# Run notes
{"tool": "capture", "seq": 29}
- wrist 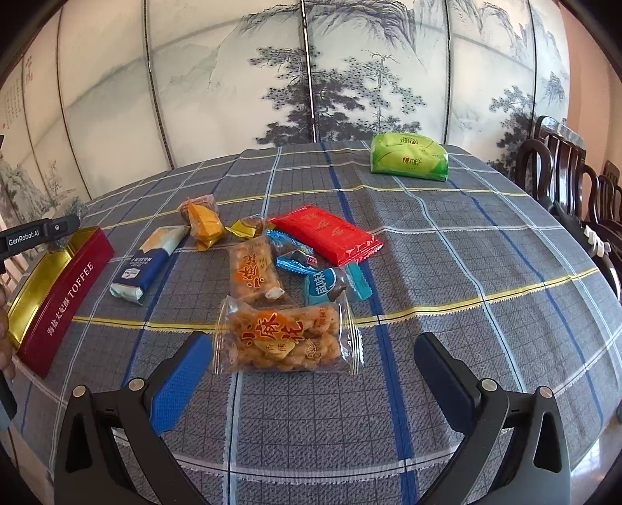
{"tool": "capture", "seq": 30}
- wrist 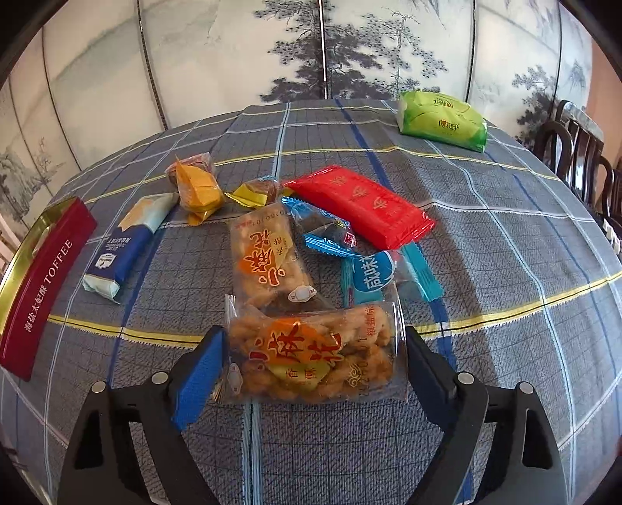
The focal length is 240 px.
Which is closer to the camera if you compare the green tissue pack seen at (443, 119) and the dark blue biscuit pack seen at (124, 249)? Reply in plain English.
When the green tissue pack seen at (443, 119) and the dark blue biscuit pack seen at (124, 249) are compared by distance to the camera, the closer is the dark blue biscuit pack.
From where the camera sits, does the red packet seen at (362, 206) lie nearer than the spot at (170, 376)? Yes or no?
No.
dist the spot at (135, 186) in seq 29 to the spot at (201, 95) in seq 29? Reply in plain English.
The spot at (135, 186) in seq 29 and the spot at (201, 95) in seq 29 sit about 33.7 cm from each other.
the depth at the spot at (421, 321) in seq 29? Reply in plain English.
The depth of the spot at (421, 321) in seq 29 is 16.6 cm.
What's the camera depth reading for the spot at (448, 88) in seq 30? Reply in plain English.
The depth of the spot at (448, 88) in seq 30 is 52.0 cm.
